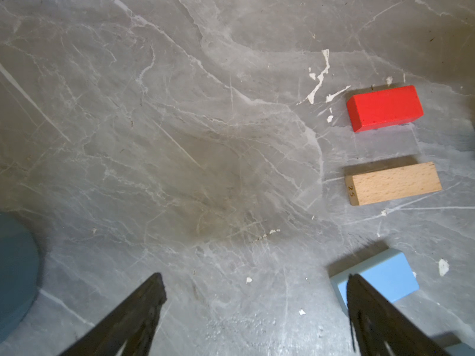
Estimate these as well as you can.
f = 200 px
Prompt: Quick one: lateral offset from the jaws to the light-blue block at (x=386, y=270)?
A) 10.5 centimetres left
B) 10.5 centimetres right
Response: B

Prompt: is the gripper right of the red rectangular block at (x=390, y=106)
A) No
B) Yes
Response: A

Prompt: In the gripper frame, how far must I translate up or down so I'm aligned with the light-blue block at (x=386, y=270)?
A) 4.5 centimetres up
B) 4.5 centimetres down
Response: B

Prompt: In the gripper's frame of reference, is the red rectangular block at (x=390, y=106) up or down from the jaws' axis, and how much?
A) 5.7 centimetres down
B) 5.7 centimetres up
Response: B

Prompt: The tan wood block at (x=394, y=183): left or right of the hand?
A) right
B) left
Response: A

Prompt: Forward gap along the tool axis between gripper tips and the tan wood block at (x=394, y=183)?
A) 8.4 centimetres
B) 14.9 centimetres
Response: A

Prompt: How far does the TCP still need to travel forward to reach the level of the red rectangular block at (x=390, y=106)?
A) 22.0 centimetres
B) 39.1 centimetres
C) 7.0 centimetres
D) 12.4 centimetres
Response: D

